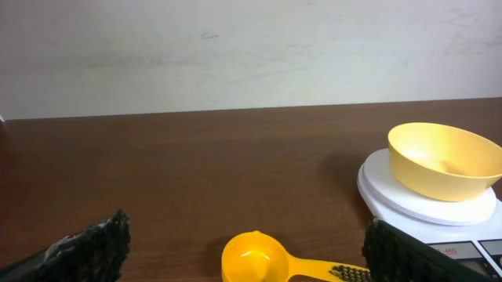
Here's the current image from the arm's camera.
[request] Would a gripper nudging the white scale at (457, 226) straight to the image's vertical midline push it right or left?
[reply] Left
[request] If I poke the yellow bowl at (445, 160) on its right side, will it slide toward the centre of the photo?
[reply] Yes
